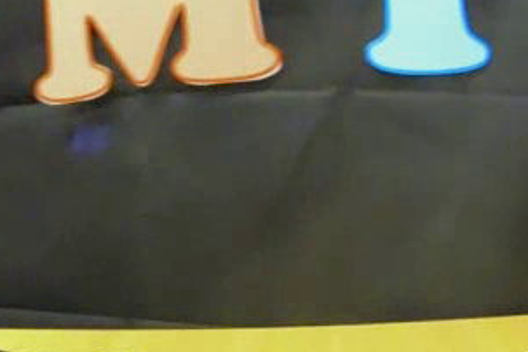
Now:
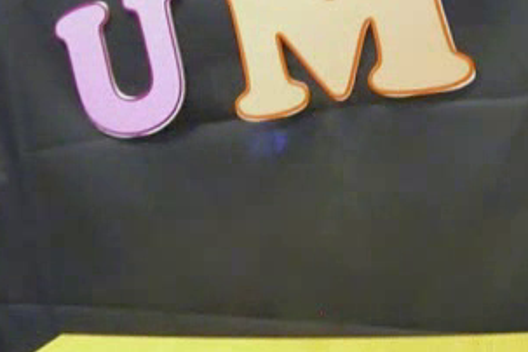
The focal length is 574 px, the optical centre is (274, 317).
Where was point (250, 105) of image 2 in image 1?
[49, 88]
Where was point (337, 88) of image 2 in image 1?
[139, 73]
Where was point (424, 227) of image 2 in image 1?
[213, 217]
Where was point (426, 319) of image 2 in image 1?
[214, 312]
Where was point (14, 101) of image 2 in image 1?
out of view
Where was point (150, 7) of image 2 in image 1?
out of view
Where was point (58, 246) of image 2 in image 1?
out of view
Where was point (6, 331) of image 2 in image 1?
out of view
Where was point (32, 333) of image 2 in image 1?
out of view
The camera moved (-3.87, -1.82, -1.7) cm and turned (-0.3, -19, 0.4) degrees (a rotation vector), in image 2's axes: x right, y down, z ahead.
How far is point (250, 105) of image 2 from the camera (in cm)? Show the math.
In image 1: (49, 88)
Lens distortion: too large to triangulate
Estimated depth ≈ 83.9 cm
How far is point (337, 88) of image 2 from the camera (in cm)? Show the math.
In image 1: (139, 73)
Lens distortion: too large to triangulate
Estimated depth ≈ 77.7 cm
